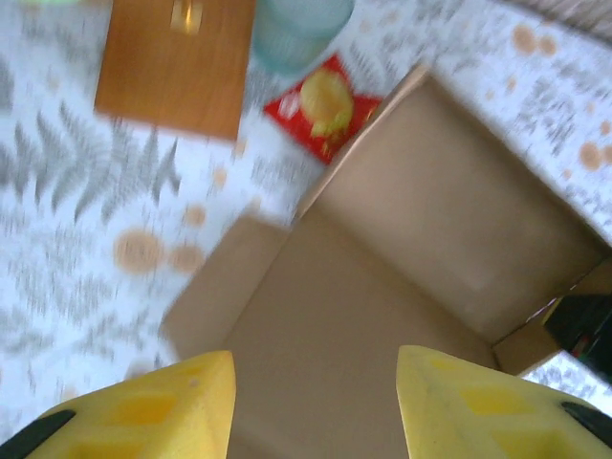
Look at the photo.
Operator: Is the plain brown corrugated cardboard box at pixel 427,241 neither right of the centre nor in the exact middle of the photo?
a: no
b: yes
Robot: a
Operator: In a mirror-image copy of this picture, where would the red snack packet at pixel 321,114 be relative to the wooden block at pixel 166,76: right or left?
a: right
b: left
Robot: b
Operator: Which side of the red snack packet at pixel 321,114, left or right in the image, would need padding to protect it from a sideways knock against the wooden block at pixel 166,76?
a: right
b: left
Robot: b
